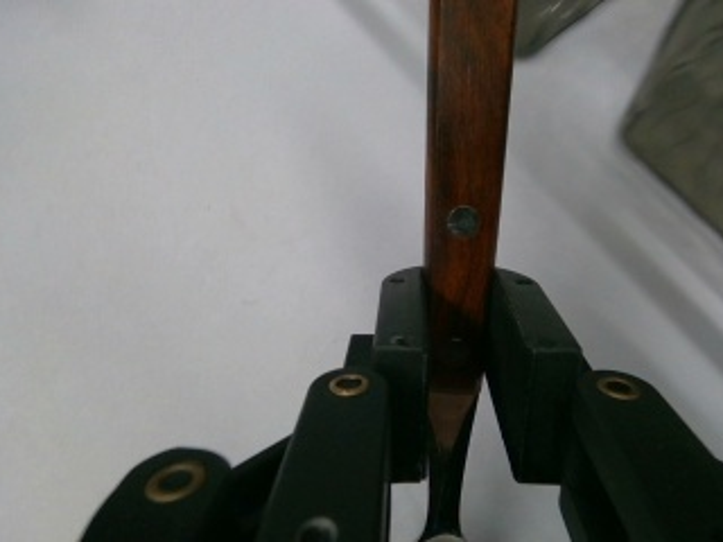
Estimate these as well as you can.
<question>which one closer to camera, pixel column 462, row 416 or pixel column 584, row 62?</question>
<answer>Pixel column 462, row 416</answer>
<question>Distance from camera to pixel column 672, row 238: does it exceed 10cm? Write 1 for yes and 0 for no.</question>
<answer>1</answer>
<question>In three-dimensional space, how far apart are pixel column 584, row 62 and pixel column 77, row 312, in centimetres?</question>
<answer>19.9cm</answer>
